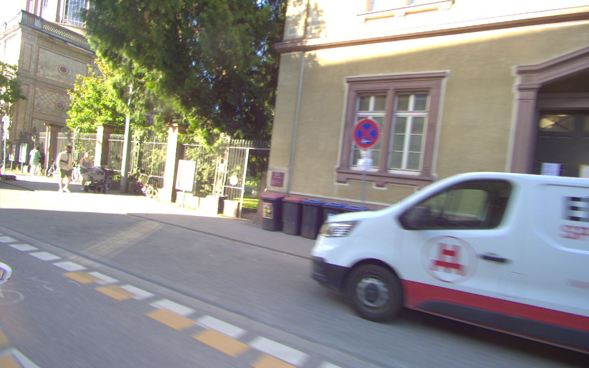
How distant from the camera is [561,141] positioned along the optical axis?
7.36 m

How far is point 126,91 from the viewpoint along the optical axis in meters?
12.1

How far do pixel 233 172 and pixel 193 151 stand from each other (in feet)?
6.21

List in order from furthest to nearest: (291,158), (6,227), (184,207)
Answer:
(184,207) → (291,158) → (6,227)

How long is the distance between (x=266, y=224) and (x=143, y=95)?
794cm

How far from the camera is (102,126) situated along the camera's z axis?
15.4m

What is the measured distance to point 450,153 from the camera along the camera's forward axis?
770cm

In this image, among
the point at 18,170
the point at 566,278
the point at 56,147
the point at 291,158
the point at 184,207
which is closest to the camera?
the point at 566,278

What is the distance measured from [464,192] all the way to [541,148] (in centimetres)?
601

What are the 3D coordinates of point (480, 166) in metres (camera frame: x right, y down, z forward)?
(4.51, -0.60, 7.38)

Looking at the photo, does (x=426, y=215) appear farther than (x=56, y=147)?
No

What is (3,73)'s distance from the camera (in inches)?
793

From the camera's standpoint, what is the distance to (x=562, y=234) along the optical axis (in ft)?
9.98

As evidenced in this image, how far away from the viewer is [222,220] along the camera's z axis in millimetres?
10547

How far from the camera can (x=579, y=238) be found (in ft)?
9.77

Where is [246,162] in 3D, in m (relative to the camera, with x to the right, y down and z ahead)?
(-2.02, -1.17, 12.32)

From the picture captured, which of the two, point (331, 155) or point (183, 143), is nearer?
point (331, 155)

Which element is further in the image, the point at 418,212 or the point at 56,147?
the point at 56,147

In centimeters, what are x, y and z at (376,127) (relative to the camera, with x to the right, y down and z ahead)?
(163, -126, 612)

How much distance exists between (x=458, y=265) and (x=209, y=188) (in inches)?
403

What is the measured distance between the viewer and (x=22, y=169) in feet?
62.5

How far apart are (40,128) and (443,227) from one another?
2832cm

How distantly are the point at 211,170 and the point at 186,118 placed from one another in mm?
3259
